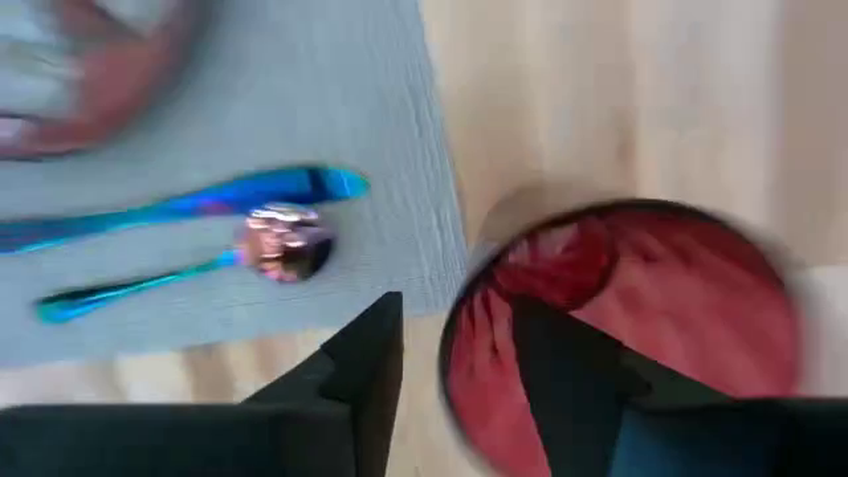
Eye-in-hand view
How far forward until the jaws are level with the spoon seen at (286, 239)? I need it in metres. 0.122 metres in the pointing direction.
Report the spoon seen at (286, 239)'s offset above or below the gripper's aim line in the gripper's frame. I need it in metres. The TCP, moving up or down in the end effector's frame to center on the spoon seen at (286, 239), needs to go 0.025 metres down.
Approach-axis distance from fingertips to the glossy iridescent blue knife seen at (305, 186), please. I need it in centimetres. The glossy iridescent blue knife seen at (305, 186) is 13.0 centimetres ahead.
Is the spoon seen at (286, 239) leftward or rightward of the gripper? From what I can see, left.
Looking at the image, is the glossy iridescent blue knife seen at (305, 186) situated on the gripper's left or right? Left.
